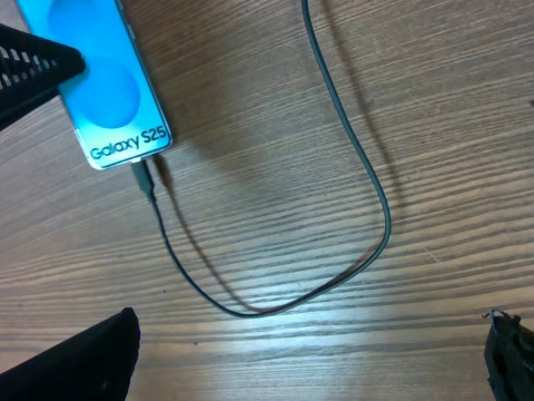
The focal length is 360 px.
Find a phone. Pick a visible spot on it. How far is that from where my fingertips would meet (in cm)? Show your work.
Where the fingertips would meet: at (312, 332), depth: about 9.5 cm
Phone: at (122, 133), depth: about 26.6 cm
Ahead = object depth - fingertip depth = 26.6 - 9.5 = 17.1 cm
Right of the fingertips: about -14.1 cm
Down from the fingertips: about -8.4 cm
Straight-line distance = sqrt(ahead^2 + right^2 + down^2) = sqrt(17.1^2 + (-14.1)^2 + (-8.4)^2) = 23.7 cm
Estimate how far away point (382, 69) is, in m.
0.217
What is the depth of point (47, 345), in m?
0.436
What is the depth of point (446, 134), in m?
0.218
